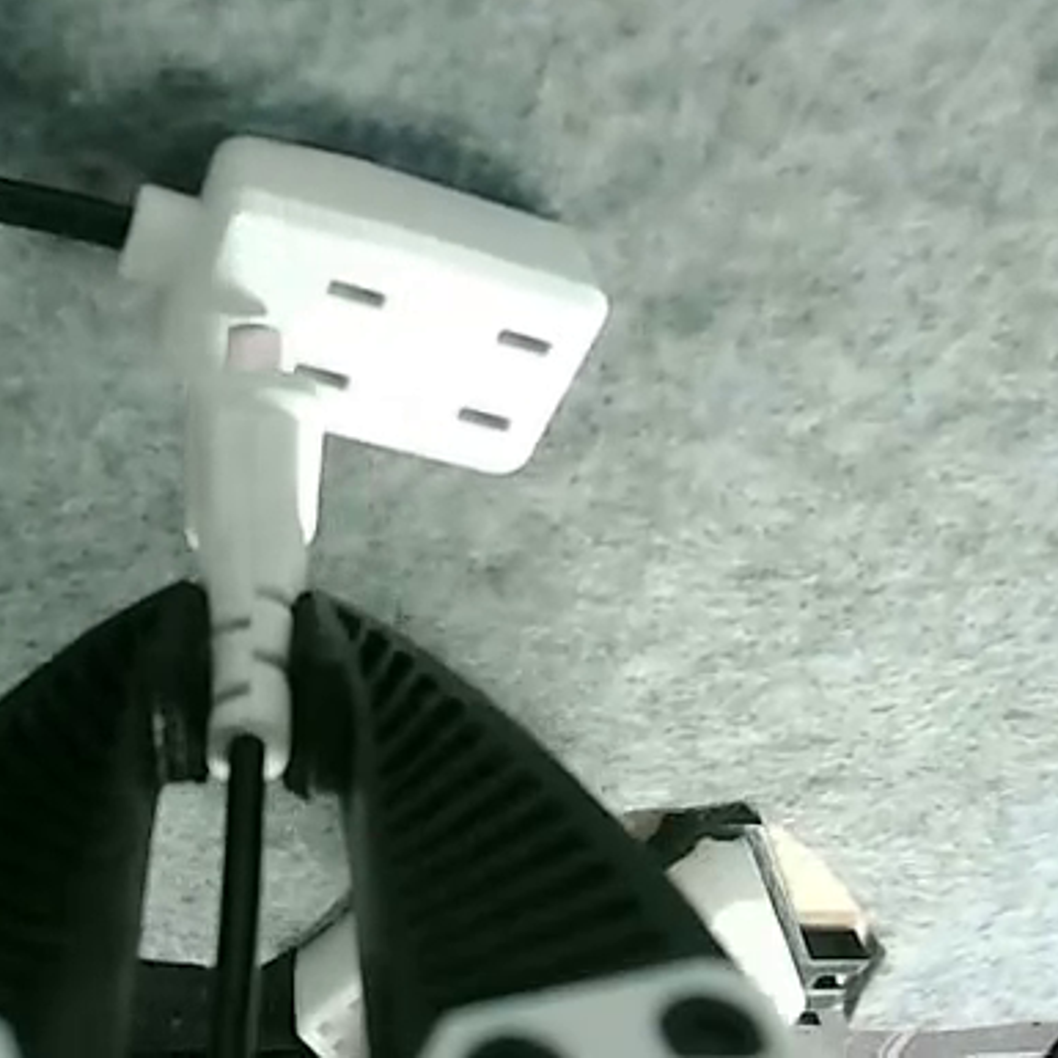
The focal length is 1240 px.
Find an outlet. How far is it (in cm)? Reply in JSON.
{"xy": [435, 314], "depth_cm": 14.4}
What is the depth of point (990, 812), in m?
0.251
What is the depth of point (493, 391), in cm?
15.1
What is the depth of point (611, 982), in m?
0.080
